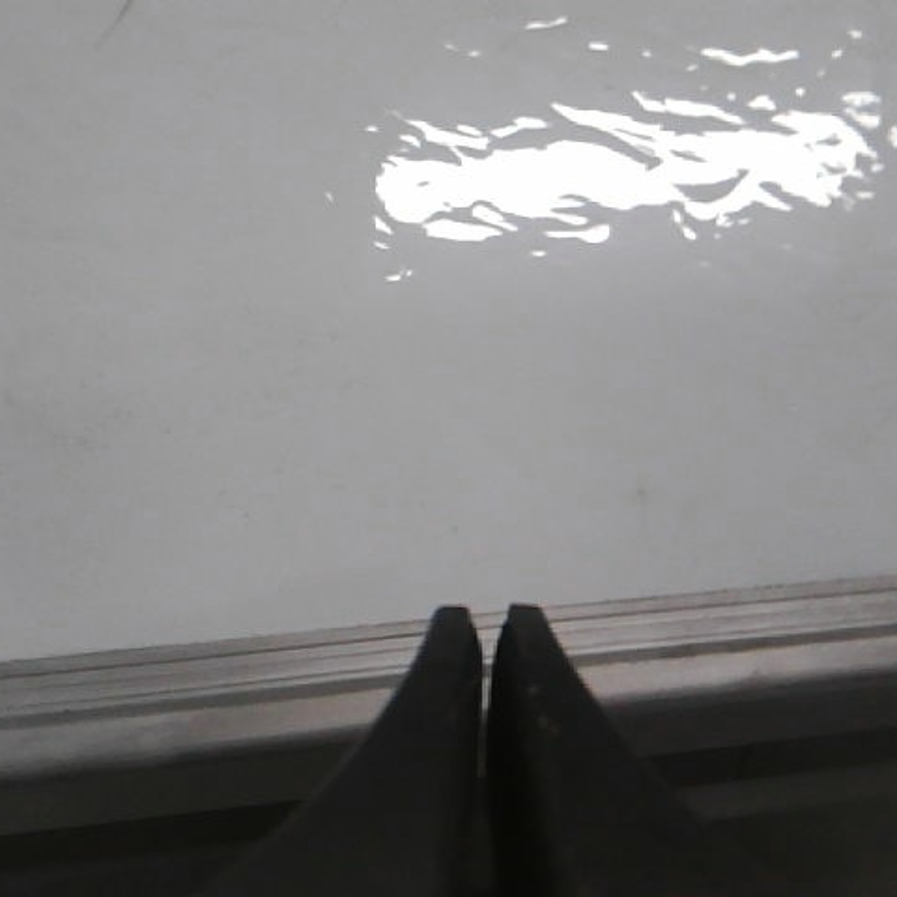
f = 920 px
Which half, bottom or top, does the grey frame strip at pixel 131,671 occupy after the frame is given a three-quarter turn clockwise? Answer: bottom
If the goal is to get the whiteboard at pixel 225,374 nearer the photo's vertical midline, should I tap its right or left side? Answer: left
